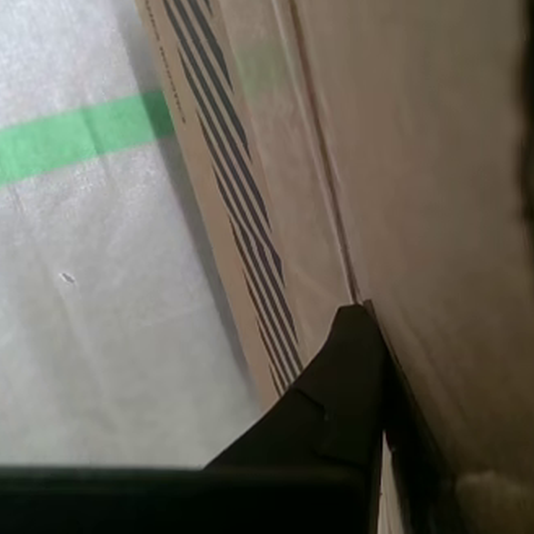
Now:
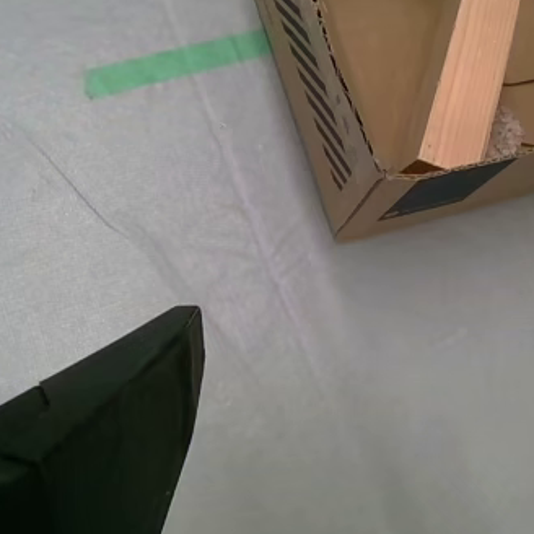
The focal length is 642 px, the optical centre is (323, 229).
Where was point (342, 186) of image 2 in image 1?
hidden
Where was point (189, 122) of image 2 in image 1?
[11, 274]
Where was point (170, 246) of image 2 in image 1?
out of view
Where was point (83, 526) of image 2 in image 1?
on the gripper
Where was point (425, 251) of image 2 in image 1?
hidden
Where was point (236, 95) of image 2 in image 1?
[93, 218]
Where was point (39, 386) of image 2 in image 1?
on the gripper
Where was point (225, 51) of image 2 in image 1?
[73, 136]
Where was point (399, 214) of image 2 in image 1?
hidden
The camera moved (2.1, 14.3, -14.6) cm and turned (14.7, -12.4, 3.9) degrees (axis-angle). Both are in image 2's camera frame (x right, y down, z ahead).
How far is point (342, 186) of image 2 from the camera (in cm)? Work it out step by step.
Match in image 1: hidden, so can't triangulate
Depth by eye ≈ 32.3 cm
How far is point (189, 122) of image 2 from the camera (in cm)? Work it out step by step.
Match in image 1: (11, 274)
Lens distortion: small
Corrected for the turn = (11, 274) rotated by (-14.7, 12.4, -3.9) degrees = (166, 453)
Disparity in y = 453 - 122 = 331 px
Pixels from centre = 453 - 229 = 224 px
Depth = (focal length · move down - pixels from centre · move ahead) / disparity = (642 · 14.3 - 224 · (-14.6)) / 331 = (9180.6 - (-3270.4)) / 331 = 12451 / 331 = 37.6 cm
